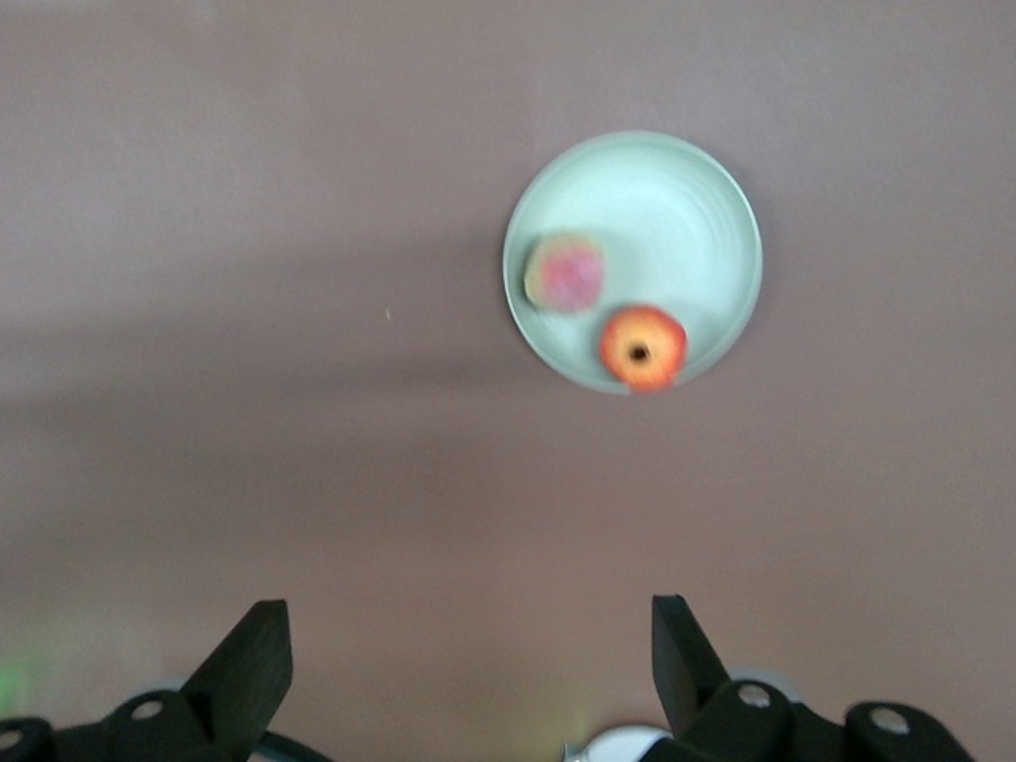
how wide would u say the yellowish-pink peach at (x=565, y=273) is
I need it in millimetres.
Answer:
71
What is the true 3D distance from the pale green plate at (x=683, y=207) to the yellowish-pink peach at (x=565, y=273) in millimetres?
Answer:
120
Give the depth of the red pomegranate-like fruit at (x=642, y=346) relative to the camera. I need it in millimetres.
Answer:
552
